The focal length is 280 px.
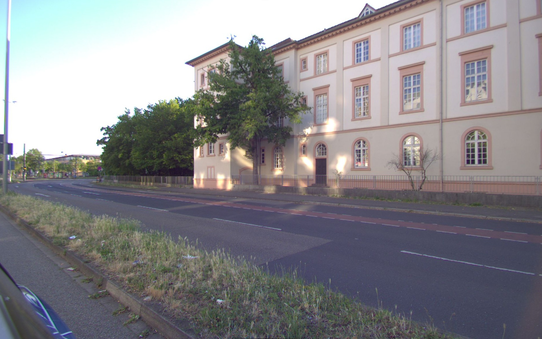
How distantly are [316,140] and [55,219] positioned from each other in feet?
63.7

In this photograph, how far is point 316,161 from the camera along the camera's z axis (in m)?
24.3

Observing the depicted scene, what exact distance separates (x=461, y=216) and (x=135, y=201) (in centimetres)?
1613

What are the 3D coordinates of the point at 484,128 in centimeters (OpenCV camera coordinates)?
(1259, -224, 1629)

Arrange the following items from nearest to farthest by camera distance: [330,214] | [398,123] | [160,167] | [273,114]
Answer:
[330,214], [398,123], [273,114], [160,167]

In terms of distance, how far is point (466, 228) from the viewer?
8117mm

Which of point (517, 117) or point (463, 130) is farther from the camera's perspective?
point (463, 130)

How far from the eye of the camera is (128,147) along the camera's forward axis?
38.8m

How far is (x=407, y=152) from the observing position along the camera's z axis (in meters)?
16.4

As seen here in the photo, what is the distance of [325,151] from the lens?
23.8 meters

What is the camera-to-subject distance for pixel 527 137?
15.1m

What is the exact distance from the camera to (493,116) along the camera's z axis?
16.0 meters

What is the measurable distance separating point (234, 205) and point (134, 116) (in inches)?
1266

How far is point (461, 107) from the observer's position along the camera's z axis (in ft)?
56.3

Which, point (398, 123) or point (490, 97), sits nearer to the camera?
point (490, 97)

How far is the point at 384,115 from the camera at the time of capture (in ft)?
66.3

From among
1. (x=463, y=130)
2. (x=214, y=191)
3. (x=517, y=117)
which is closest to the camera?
(x=517, y=117)

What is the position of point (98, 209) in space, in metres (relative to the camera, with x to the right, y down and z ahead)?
(-7.21, 1.72, 12.08)

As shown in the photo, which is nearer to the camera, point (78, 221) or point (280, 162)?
point (78, 221)

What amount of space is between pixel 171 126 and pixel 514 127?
3096 centimetres

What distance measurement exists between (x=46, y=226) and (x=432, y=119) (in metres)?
20.2

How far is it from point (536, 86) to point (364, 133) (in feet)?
31.0

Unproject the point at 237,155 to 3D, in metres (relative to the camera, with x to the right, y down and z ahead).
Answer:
(-2.67, -1.15, 25.89)
